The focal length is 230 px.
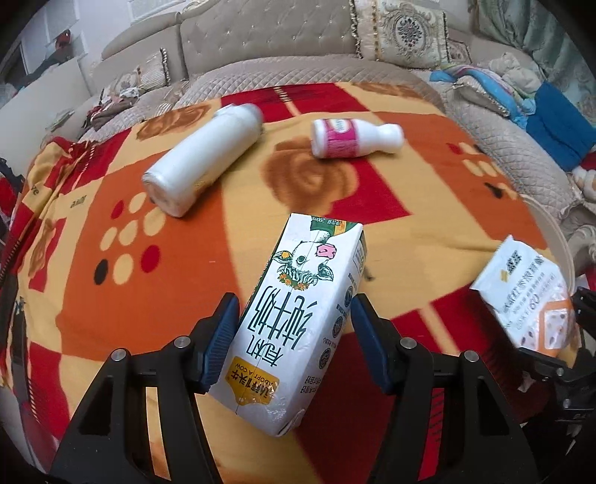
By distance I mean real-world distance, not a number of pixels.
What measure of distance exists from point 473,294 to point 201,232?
0.27 m

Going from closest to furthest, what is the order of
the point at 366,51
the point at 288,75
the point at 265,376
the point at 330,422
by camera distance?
the point at 265,376, the point at 330,422, the point at 288,75, the point at 366,51

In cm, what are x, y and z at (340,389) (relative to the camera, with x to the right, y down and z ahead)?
(3.2, 10.3, 13.5)

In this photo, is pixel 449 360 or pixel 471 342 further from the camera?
pixel 471 342

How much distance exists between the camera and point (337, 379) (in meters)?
0.14

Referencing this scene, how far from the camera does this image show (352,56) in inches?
41.37

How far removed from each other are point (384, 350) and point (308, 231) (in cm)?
7.4

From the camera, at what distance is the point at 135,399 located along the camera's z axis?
0.05 m

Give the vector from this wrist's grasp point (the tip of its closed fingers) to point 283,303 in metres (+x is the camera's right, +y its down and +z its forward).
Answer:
(-0.005, -0.006, -0.023)

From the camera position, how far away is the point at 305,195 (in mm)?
236

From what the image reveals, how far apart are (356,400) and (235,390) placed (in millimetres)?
90

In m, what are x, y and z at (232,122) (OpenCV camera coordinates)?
(-0.074, -0.144, 0.240)

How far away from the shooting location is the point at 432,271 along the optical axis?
17.8 centimetres

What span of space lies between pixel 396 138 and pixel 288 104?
23.0 centimetres

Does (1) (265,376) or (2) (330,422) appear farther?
(2) (330,422)

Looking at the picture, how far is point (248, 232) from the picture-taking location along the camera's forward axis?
8.45 inches

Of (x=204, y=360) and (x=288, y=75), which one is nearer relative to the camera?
(x=204, y=360)

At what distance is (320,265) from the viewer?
0.11m

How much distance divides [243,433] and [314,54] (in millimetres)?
1653

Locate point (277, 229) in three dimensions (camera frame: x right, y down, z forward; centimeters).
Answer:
(-1.7, -1.3, 21.5)

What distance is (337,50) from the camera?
105.3 cm

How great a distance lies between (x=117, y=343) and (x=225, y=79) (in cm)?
112.8

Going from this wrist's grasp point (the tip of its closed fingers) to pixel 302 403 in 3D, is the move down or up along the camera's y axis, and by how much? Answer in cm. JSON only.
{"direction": "down", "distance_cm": 4.4}

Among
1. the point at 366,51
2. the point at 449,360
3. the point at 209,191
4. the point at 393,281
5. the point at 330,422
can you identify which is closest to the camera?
the point at 449,360

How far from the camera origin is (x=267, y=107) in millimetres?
373

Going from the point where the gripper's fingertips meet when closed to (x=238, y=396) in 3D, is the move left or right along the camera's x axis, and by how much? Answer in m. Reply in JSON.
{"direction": "left", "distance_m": 0.027}

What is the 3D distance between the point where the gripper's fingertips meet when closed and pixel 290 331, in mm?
32
